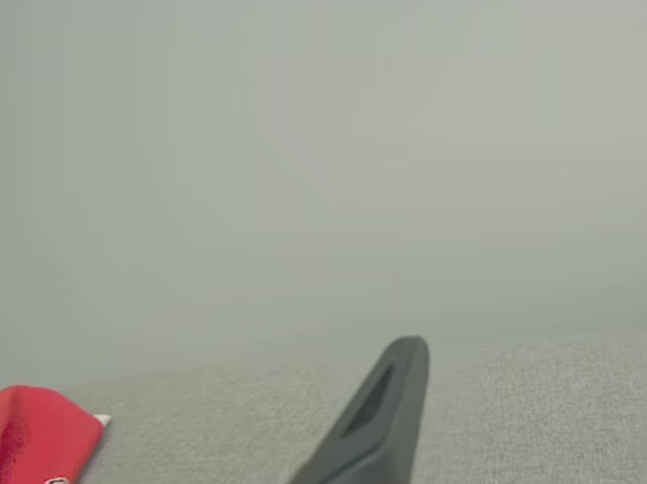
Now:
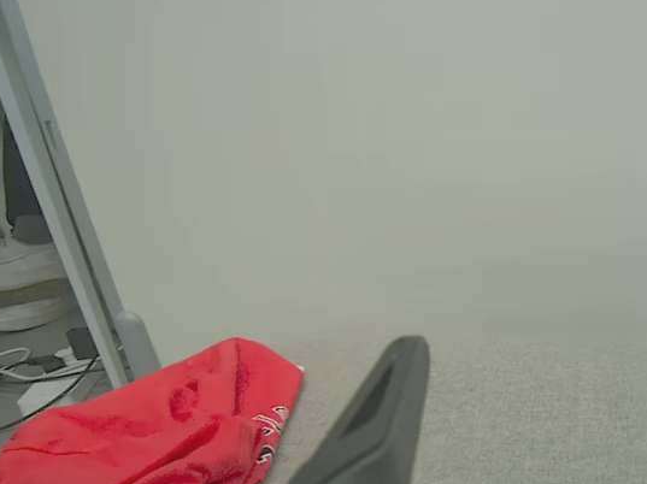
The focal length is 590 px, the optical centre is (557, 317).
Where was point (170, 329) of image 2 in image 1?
[6, 362]
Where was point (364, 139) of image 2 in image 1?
[209, 130]
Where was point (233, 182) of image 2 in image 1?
[57, 187]
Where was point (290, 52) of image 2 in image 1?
[109, 30]
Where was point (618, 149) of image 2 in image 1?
[504, 132]
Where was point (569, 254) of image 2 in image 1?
[460, 251]
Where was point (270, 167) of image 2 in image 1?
[100, 168]
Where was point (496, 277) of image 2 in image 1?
[381, 281]
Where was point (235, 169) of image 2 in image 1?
[57, 172]
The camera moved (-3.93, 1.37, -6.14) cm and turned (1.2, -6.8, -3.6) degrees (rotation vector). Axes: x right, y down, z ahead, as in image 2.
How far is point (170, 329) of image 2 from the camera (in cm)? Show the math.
Match in image 1: (6, 362)
Lens distortion: too large to triangulate
Depth by eye ≈ 83.2 cm
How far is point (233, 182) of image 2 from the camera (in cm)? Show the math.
Match in image 1: (57, 187)
Lens distortion: too large to triangulate
Depth by eye ≈ 71.9 cm
